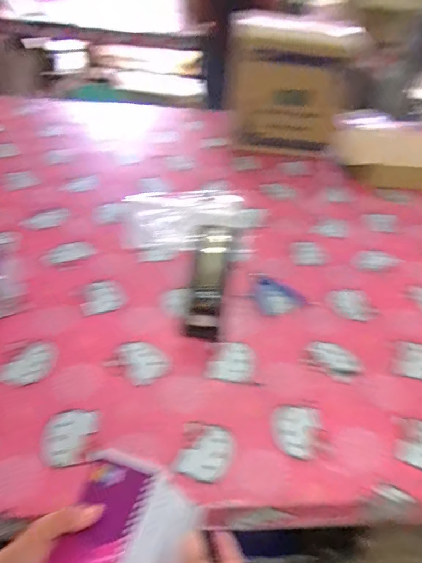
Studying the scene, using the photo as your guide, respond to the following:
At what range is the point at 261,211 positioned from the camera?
97.5 cm

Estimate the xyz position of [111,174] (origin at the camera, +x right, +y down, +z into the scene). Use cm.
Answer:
(-25.4, -27.4, 103.6)

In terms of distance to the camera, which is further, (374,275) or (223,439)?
(374,275)

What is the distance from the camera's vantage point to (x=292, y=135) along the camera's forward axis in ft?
3.751

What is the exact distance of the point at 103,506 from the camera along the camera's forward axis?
34.6 centimetres

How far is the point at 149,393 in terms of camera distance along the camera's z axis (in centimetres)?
61.0

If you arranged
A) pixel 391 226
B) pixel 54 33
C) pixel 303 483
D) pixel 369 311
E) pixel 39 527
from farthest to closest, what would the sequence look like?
pixel 54 33 → pixel 391 226 → pixel 369 311 → pixel 303 483 → pixel 39 527

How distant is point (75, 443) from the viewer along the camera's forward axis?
549 millimetres

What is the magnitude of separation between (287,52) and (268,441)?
36.48 inches

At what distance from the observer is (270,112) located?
1.086m

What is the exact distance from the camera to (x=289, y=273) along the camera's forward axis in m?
0.824

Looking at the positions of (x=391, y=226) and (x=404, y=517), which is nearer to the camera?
(x=404, y=517)

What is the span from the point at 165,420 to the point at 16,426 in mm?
204

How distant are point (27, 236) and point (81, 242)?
120mm

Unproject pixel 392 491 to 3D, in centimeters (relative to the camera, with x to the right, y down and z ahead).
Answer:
(24.0, 27.8, 53.6)

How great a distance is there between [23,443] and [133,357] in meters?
0.190

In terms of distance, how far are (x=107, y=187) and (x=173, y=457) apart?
2.289 feet

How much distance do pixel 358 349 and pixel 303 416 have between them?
6.88 inches

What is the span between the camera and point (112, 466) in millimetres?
368

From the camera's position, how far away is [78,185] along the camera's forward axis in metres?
1.000

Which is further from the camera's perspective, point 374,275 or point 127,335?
point 374,275

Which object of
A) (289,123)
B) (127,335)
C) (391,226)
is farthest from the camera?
(289,123)

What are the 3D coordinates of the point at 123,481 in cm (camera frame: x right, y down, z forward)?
(-7.7, 17.6, 35.6)
